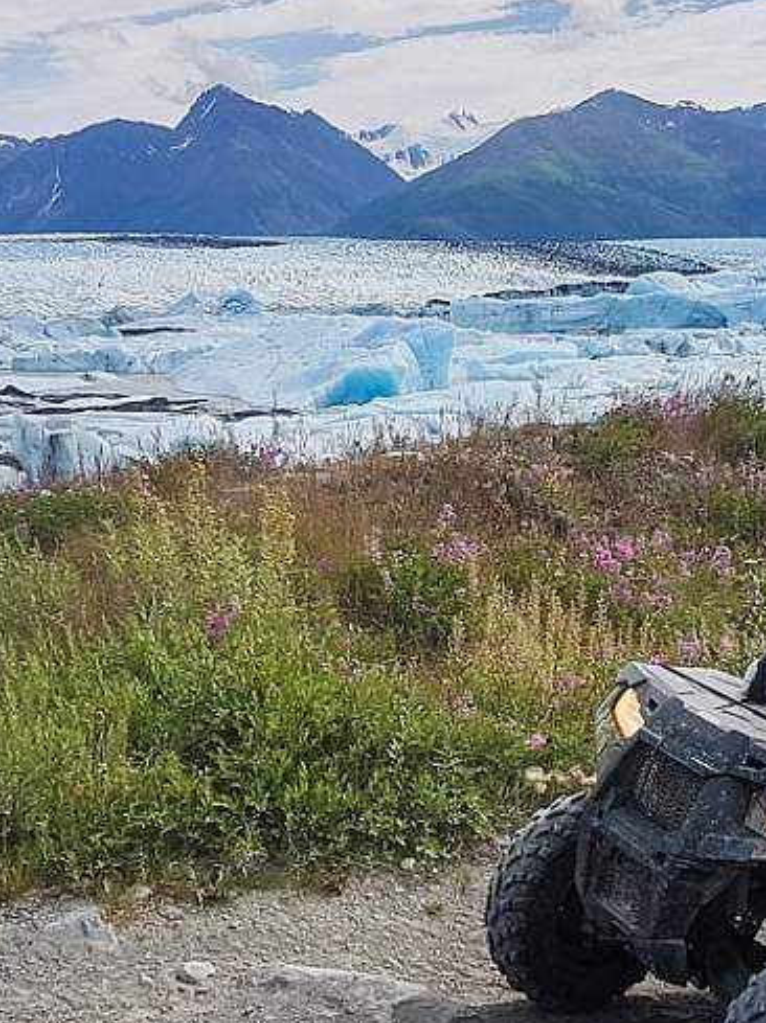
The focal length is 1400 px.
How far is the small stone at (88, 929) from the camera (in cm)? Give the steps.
Endpoints: (48, 928), (117, 935)
Physical size ≈ 23.6 cm
Size in pixels = √((117 − 48)² + (935 − 928)²) = 69 px
Depth = focal length × physical size ÷ size in pixels = 1400 × 23.6 ÷ 69 = 478.8 cm
